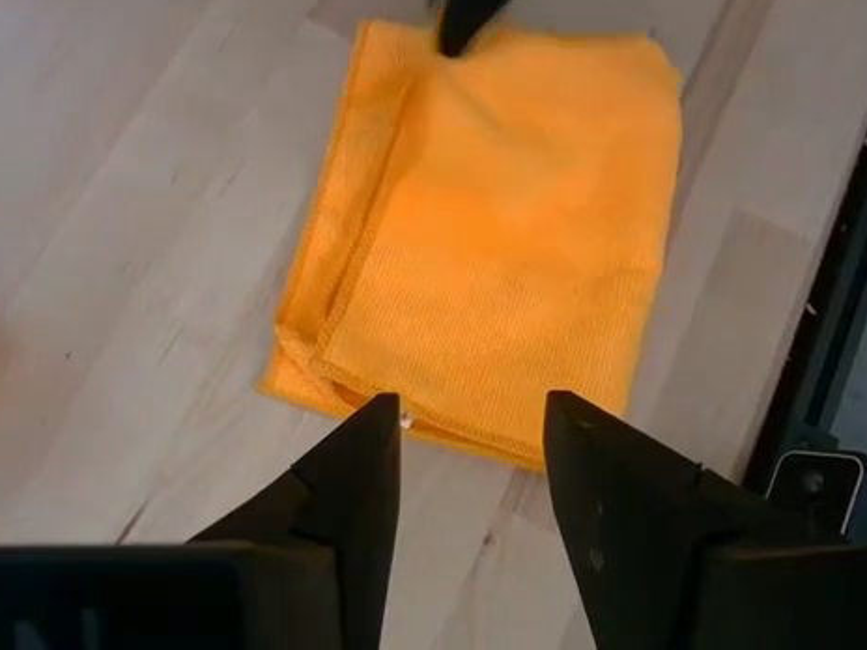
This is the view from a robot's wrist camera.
- What's the depth to the orange towel at (471, 284)?
A: 0.448 m B: 0.277 m
- B
- To pick up the orange towel at (471, 284), how wide is it across?
A: 0.111 m B: 0.162 m C: 0.076 m
- B
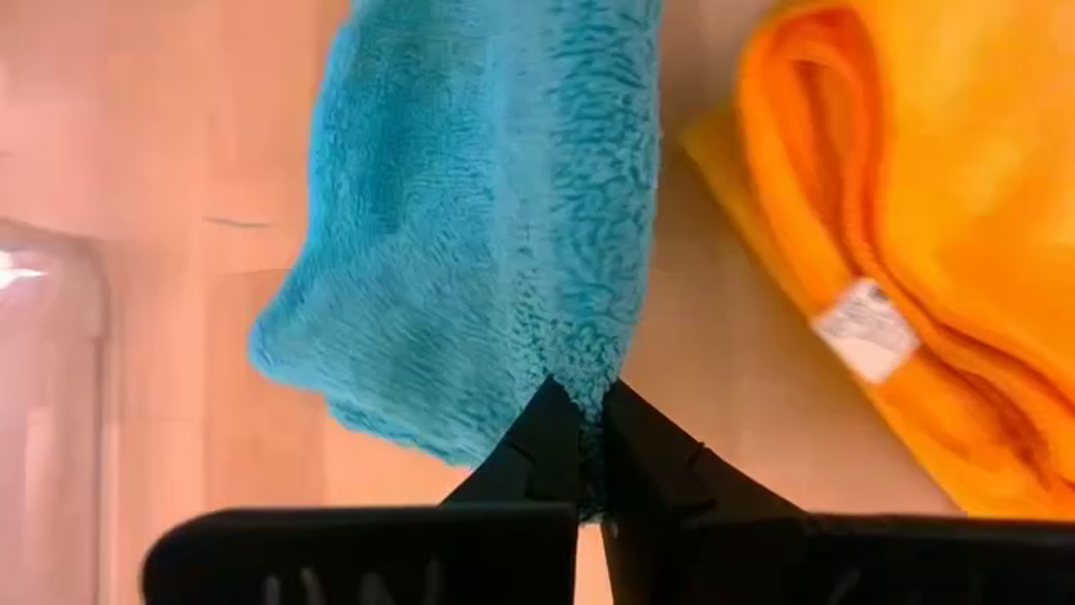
- What's the depth to the white tag at (864, 328)?
A: 0.661 m B: 0.304 m C: 0.140 m
- C
- To pick up the white tag at (864, 328), how wide is it across?
A: 0.022 m B: 0.039 m
- A
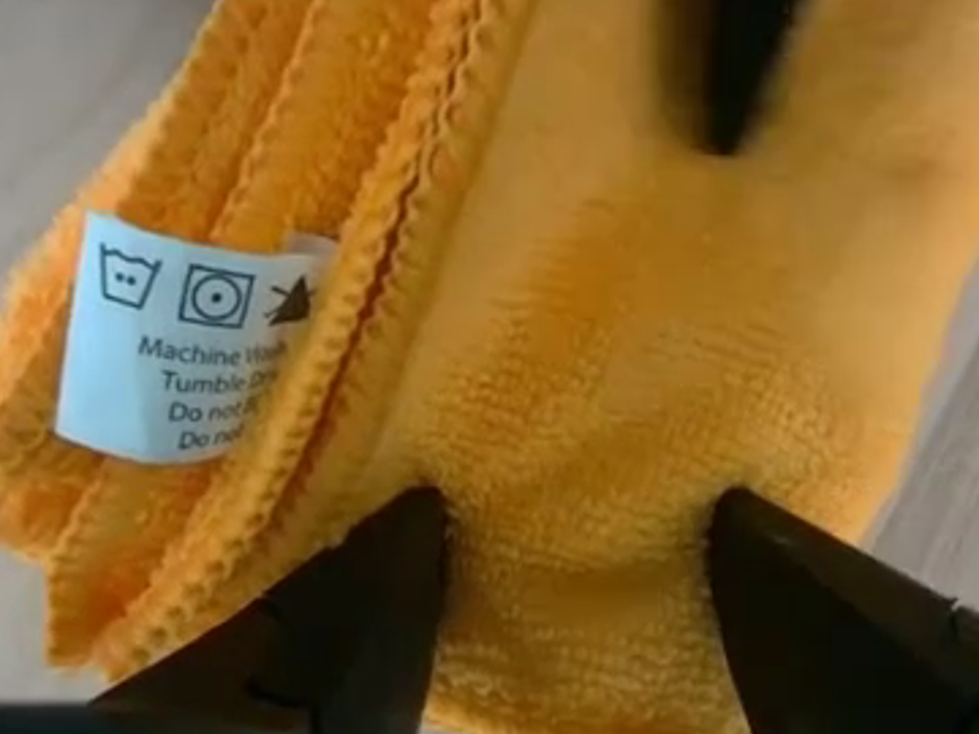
- What's the depth to the small white tag at (191, 308)?
A: 0.126 m B: 0.041 m C: 0.087 m D: 0.060 m
- C
- To pick up the small white tag at (191, 308), how wide is it across?
A: 0.021 m B: 0.010 m
- A
